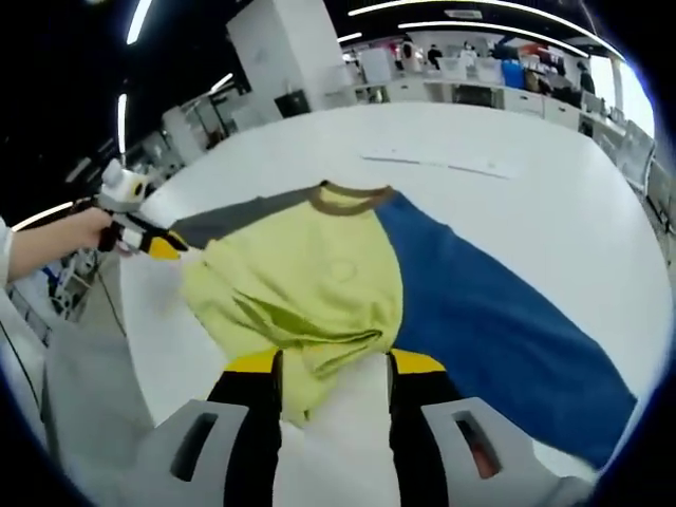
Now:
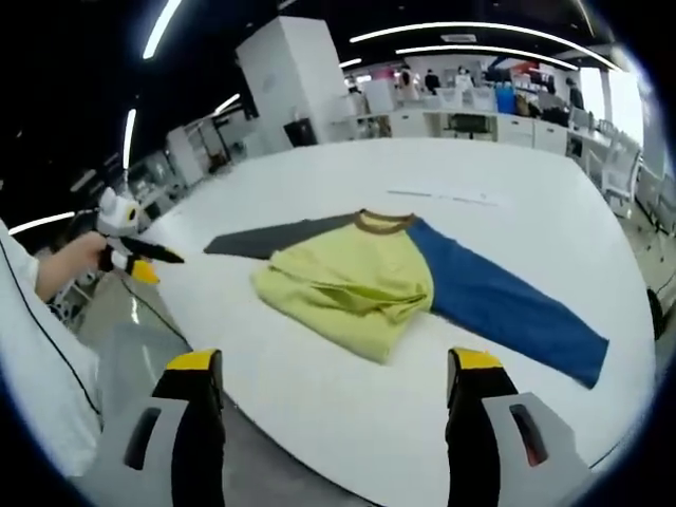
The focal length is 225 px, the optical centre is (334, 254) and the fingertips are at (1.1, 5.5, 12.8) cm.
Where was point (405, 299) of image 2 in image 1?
[343, 337]
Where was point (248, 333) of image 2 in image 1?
[170, 347]
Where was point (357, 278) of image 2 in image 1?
[289, 287]
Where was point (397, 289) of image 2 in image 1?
[342, 310]
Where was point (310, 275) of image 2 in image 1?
[233, 277]
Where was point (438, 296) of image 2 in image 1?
[408, 325]
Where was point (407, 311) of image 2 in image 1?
[341, 359]
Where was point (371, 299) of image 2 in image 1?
[287, 331]
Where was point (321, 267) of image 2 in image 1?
[244, 267]
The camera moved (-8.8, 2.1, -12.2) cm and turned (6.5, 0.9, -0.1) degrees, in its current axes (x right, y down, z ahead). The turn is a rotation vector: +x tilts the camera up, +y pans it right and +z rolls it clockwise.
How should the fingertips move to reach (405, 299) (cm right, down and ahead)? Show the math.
In image 1: (343, 337)
Lens distortion: small
With the camera's turn undone = (343, 337) rotated by (-6.5, -0.9, 0.1) degrees = (340, 367)
Shift in y = 367 - 299 = 68 px
Pixels from centre = 367 - 254 = 113 px
Depth = (focal length · move down - pixels from centre · move ahead) / shift = (225 · 2.1 - 113 · (-12.2)) / 68 = (472.5 - (-1378.6)) / 68 = 1851.1 / 68 = 27.2 cm
Right of the camera ≈ 9.0 cm
Down from the camera ≈ 5.7 cm
From the fingertips = (right, down, depth) - fingertips = (9.0, 5.7, 27.2) - (1.1, 5.5, 12.8) = (7.9, 0.2, 14.4) cm
Is that point where the fingertips would close? no
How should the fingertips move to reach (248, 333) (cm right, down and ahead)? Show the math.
In image 1: (170, 347)
Lens distortion: too large to triangulate
Depth by eye ≈ 33.3 cm
Right of the camera ≈ -13.9 cm
Down from the camera ≈ 12.8 cm
From the fingertips = (right, down, depth) - fingertips = (-13.9, 12.8, 33.3) - (1.1, 5.5, 12.8) = (-15.0, 7.3, 20.5) cm
Is that point where the fingertips would close? no
